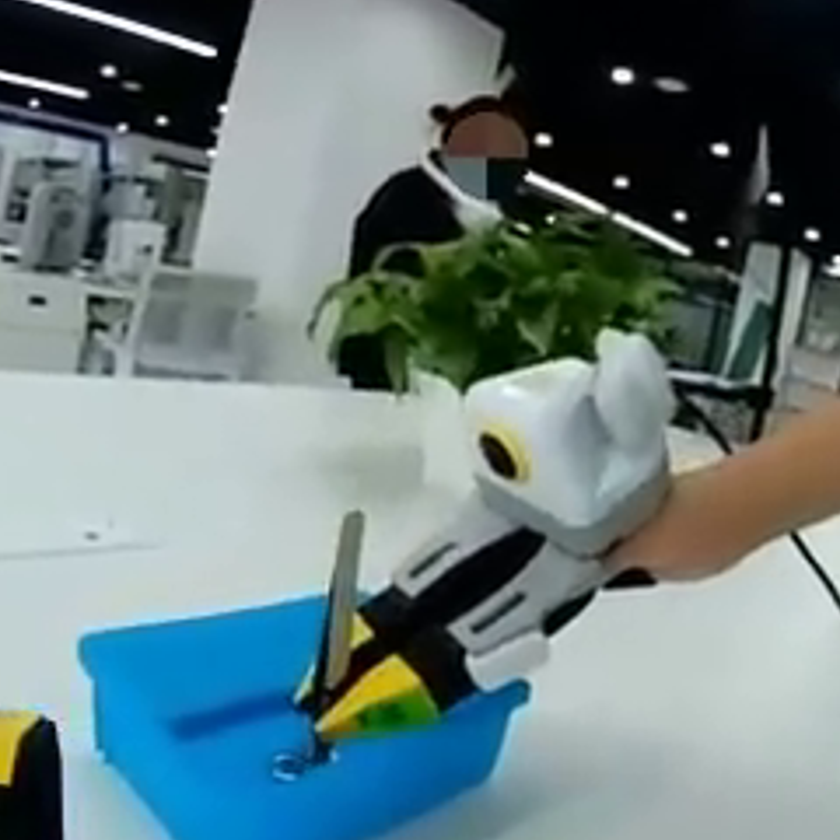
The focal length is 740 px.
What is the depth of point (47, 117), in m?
5.14
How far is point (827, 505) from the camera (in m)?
0.30
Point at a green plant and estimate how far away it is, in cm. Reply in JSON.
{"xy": [505, 299], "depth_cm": 72.2}
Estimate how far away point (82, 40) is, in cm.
473.8
